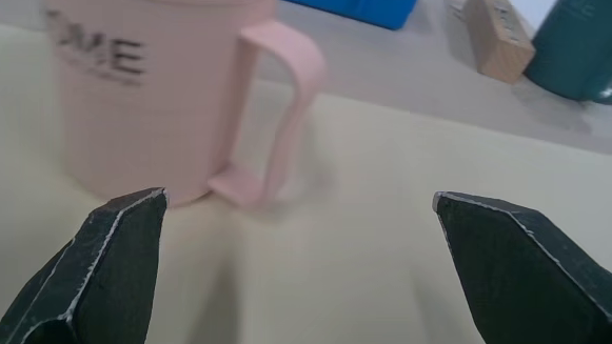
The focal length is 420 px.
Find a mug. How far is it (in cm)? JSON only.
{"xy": [160, 52], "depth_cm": 12.5}
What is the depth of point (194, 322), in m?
0.141
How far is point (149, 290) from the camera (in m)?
0.084
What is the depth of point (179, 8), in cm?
11.7
